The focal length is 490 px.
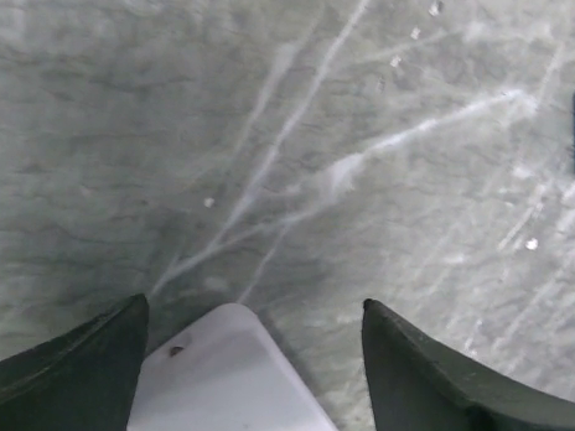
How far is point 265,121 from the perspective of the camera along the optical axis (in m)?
0.147

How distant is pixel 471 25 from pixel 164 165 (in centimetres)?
11.3

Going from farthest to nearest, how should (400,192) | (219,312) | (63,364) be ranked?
(400,192), (219,312), (63,364)

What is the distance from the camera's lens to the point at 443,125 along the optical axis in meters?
0.180

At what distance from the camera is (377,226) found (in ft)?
0.599

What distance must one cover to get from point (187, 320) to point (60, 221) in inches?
2.10

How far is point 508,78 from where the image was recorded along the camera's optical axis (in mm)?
186

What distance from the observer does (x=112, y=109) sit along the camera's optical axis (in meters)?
0.126

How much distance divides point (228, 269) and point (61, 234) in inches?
2.08

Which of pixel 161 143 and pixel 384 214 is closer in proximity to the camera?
pixel 161 143

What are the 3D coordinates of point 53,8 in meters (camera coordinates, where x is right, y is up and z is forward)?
(-0.054, 0.048, 0.113)

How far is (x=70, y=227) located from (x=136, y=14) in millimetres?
58

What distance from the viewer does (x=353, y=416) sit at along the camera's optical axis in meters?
0.220

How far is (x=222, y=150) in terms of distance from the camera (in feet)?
0.472

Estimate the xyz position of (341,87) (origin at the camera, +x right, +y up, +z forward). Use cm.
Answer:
(1.7, 4.0, 15.5)

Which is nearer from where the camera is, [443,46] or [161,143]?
[161,143]

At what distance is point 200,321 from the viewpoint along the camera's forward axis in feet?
0.516

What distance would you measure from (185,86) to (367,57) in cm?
5.9

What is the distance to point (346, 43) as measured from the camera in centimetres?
15.0

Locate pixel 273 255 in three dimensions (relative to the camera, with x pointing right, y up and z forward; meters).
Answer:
(-0.005, -0.014, 0.166)

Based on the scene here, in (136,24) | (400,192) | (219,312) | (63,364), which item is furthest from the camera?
(400,192)

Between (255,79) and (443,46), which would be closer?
(255,79)

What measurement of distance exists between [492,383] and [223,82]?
0.100m
